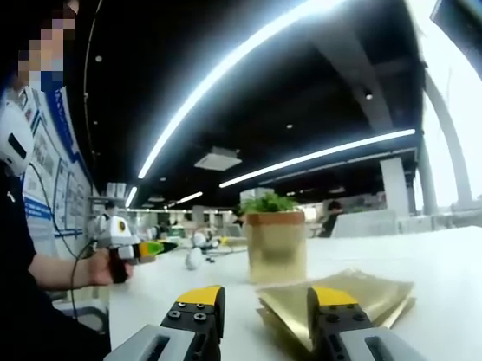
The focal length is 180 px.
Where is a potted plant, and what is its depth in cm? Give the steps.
Pixel: (275, 227)
Opposite edges: (247, 241), (305, 234)
Span in pixels = √((305 − 247)² + (241 − 234)²) = 58 px
Actual span ≈ 12.9 cm
Depth = focal length × actual span / span in pixels = 180 × 12.9 / 58 = 40.0 cm
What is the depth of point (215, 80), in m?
1.717
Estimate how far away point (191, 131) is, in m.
3.199
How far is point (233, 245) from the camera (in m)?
1.075
